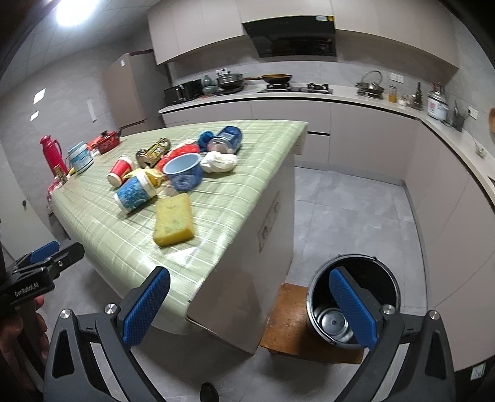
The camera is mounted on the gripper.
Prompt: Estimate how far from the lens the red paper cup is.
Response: 45.6cm.

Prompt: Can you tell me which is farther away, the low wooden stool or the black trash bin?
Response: The low wooden stool.

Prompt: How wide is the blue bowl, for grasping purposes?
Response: 7.0cm.

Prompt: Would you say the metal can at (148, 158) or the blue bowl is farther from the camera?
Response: The metal can.

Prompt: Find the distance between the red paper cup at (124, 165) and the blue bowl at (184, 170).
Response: 27.4cm.

